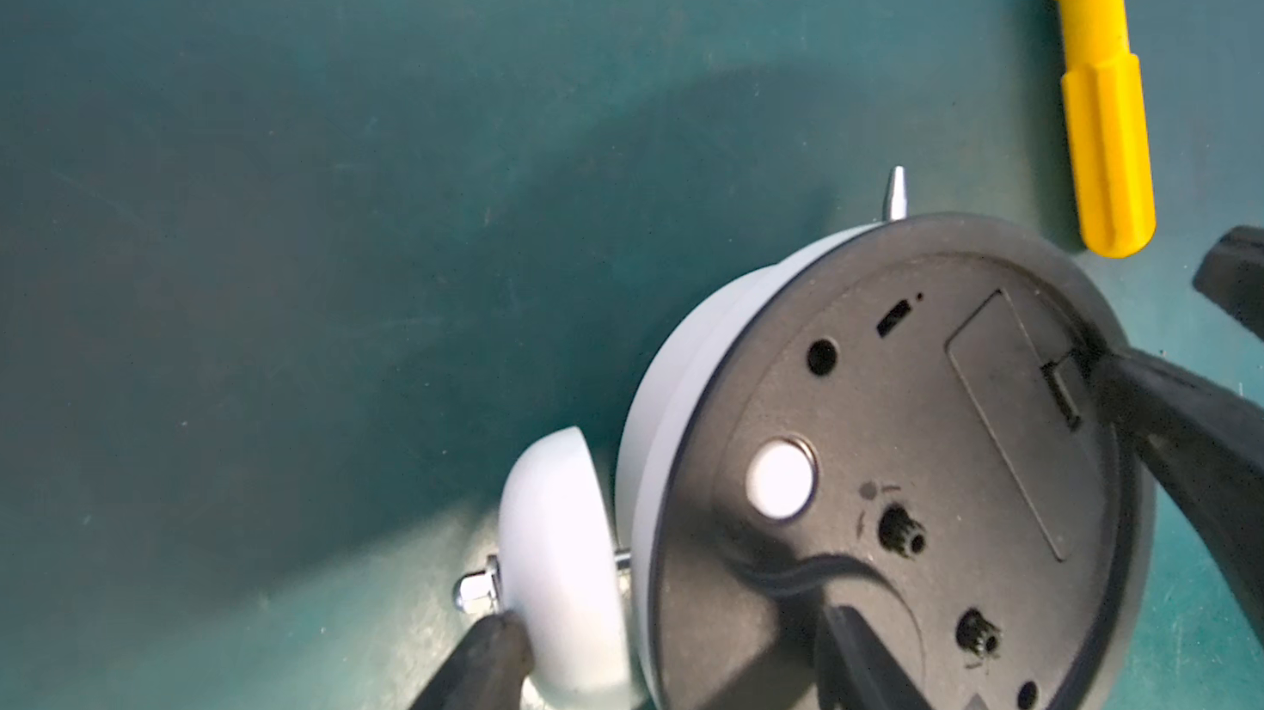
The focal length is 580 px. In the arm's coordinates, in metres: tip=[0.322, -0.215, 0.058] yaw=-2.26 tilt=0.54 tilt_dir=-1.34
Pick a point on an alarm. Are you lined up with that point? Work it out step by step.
Alarm: pixel (887, 491)
Spot straight below the gripper: (674, 613)
Offset right in the picture ≈ 0.041 m
Offset up in the picture ≈ 0.014 m
Picture right, in the arm's axes = (cos(yaw), sin(yaw)) = (cos(-2.26), sin(-2.26)) = (-0.636, -0.772)
Picture up, in the arm's axes = (-sin(yaw), cos(yaw)) = (0.772, -0.636)
Move = offset right * picture right + offset up * picture up = 0.041 * (-0.636, -0.772) + 0.014 * (0.772, -0.636) = (-0.015, -0.041) m
Target = tip + move = (0.322, -0.215) + (-0.015, -0.041) = (0.307, -0.256) m
Distance to move = sqrt((-0.015)^2 + (-0.041)^2) = 0.044 m
Lined up (within 0.02 m)? 0.044 >= 0.02, so no
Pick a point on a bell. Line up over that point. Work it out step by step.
Bell: pixel (556, 564)
Spot straight below the gripper: (674, 613)
Offset right in the picture ≈ -0.018 m
Offset up in the picture ≈ 0.008 m
Picture right, in the arm's axes = (cos(yaw), sin(yaw)) = (cos(-2.26), sin(-2.26)) = (-0.636, -0.772)
Picture up, in the arm's axes = (-sin(yaw), cos(yaw)) = (0.772, -0.636)
Move = offset right * picture right + offset up * picture up = -0.018 * (-0.636, -0.772) + 0.008 * (0.772, -0.636) = (0.018, 0.009) m
Target = tip + move = (0.322, -0.215) + (0.018, 0.009) = (0.340, -0.206) m
Distance to move = sqrt(0.018^2 + 0.009^2) = 0.02012 m
Lined up already (within 0.02 m)? 0.02012 >= 0.02, so no
